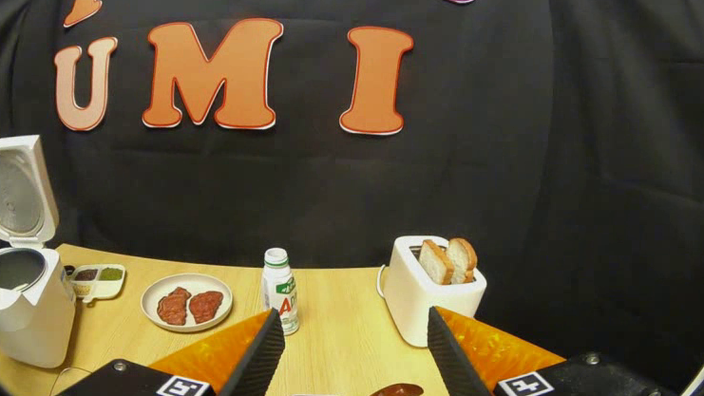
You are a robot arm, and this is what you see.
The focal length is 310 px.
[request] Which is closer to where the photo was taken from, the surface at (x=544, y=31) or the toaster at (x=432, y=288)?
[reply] I'd say the toaster at (x=432, y=288).
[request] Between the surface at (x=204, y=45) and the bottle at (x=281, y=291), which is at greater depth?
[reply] Looks like the surface at (x=204, y=45).
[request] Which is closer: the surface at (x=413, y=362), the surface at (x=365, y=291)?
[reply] That's the surface at (x=413, y=362).
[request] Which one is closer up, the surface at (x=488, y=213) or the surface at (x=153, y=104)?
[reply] That's the surface at (x=153, y=104).
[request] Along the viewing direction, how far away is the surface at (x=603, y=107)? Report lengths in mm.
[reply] The camera is 564 mm from the surface at (x=603, y=107).
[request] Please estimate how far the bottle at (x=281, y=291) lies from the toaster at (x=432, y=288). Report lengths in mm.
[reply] I get 232 mm.
